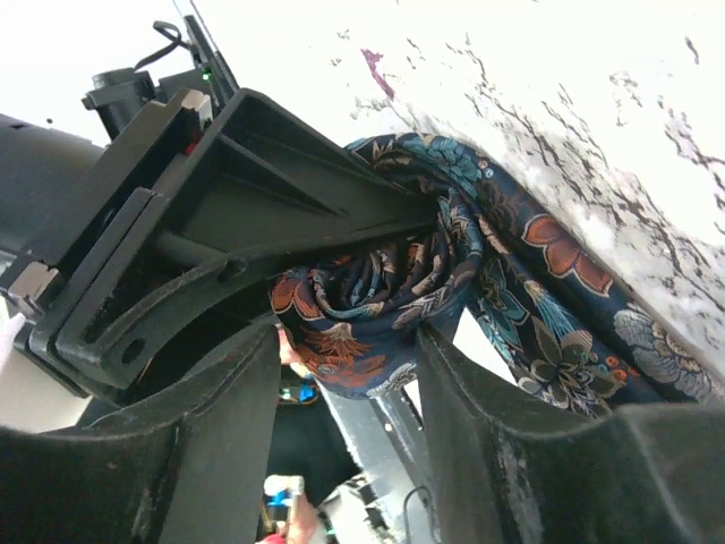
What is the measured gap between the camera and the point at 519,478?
5.1 cm

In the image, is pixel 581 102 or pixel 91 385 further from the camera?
pixel 91 385

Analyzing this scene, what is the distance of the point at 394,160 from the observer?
160 millimetres

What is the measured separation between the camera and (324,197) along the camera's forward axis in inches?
6.04

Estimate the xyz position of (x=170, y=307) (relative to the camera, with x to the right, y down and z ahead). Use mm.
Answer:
(-50, 9, 115)

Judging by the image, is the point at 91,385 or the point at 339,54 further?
the point at 339,54

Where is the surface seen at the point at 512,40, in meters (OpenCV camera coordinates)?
(0.037, -0.059, 0.111)

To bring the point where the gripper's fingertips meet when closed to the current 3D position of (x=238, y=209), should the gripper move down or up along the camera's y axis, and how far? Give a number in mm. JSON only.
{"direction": "up", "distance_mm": 40}

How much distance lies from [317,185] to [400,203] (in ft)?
0.101

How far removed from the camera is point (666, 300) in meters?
0.101

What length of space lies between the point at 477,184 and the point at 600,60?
52mm

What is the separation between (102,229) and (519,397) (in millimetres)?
111

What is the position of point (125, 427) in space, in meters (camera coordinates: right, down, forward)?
(-0.037, 0.024, 0.068)

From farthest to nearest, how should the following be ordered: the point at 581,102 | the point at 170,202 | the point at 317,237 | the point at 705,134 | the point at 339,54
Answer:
1. the point at 339,54
2. the point at 317,237
3. the point at 170,202
4. the point at 581,102
5. the point at 705,134

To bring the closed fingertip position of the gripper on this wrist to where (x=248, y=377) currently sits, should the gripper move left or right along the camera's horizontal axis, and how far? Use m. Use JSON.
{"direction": "left", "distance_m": 0.022}

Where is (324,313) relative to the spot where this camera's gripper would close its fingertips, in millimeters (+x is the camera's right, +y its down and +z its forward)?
(-6, -8, -15)

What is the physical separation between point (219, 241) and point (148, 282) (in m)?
0.024

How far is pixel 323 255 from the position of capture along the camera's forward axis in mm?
145

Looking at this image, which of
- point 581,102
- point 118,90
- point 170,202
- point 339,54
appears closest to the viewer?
point 581,102

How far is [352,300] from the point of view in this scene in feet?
0.464

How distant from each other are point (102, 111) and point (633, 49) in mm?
492

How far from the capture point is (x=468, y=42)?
4.94 inches

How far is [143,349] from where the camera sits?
114 millimetres

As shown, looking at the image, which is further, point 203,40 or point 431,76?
point 203,40

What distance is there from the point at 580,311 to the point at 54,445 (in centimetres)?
11.5

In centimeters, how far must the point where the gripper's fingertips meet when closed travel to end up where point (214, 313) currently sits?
5.1

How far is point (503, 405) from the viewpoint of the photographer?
7.9cm
